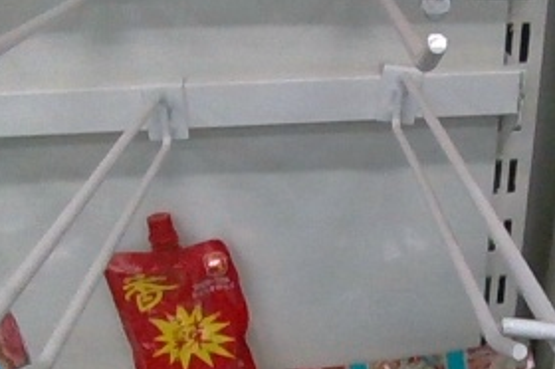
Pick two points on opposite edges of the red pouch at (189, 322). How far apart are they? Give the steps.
Physical size ~ 9.0 cm
Edges: (129, 341), (247, 305)
Apparent size = sqrt((247 - 129)**2 + (341 - 305)**2) = 123 px
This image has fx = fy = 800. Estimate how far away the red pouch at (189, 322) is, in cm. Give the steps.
Depth = focal length * physical size / apparent size = 800 * 9.0 / 123 = 58.5 cm
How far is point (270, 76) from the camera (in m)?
0.499
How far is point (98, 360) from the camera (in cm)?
61.3
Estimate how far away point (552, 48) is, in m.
0.560
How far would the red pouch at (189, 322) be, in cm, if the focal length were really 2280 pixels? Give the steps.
Depth = focal length * physical size / apparent size = 2280 * 9.0 / 123 = 166.8 cm
